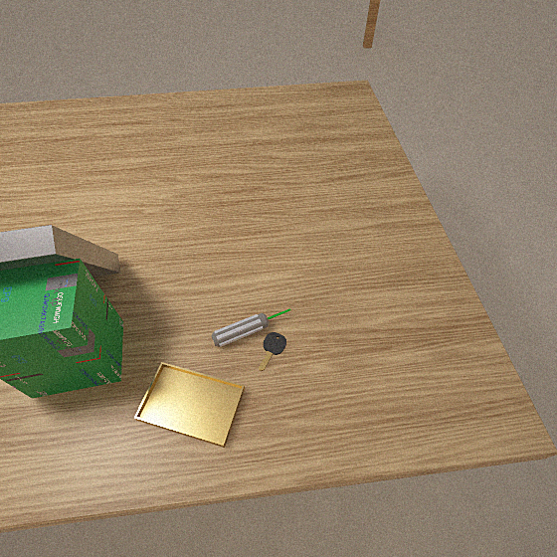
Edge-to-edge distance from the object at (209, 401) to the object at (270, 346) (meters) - 0.027 m
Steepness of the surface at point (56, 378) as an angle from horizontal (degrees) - 90°
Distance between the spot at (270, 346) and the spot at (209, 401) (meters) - 0.095 m
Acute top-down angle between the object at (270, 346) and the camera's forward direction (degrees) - 27°
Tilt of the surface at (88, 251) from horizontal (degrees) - 90°
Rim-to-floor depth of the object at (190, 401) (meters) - 0.009 m
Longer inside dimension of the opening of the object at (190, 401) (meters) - 0.099 m
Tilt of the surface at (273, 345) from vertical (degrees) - 90°
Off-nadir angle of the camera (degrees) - 36°
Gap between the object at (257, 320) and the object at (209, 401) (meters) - 0.037 m
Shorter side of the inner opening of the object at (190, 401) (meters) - 0.063 m
